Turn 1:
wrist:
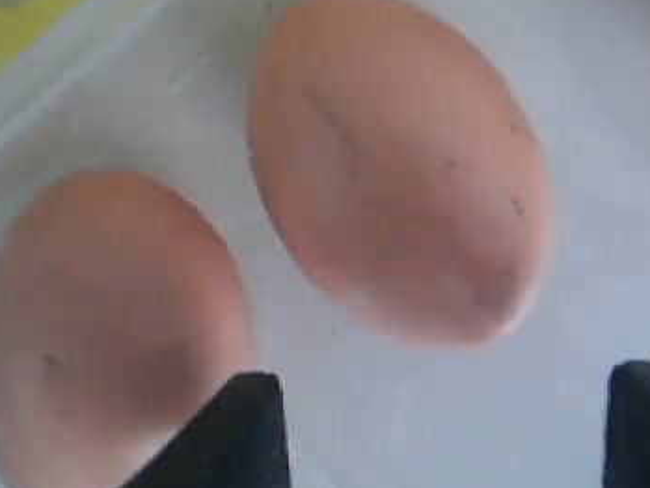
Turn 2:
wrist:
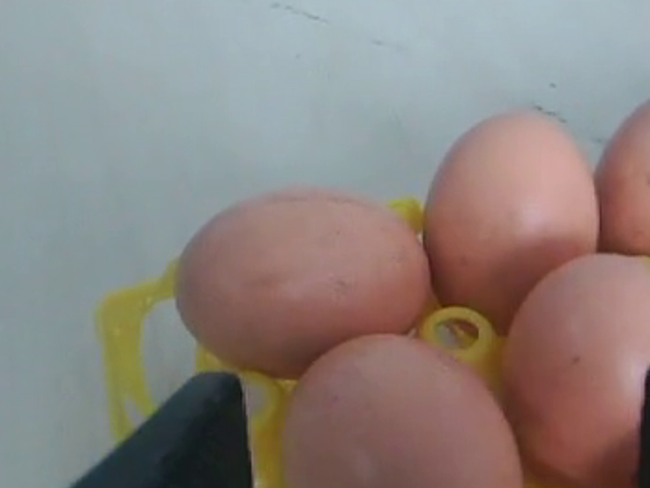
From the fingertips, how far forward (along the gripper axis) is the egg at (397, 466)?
1.1 inches.

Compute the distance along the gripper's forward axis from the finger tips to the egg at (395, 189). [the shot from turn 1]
0.7 inches.

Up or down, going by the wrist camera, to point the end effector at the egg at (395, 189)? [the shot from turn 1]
Up.

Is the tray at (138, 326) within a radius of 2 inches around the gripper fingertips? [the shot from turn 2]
No.

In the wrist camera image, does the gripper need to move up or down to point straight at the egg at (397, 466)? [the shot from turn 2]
Down.

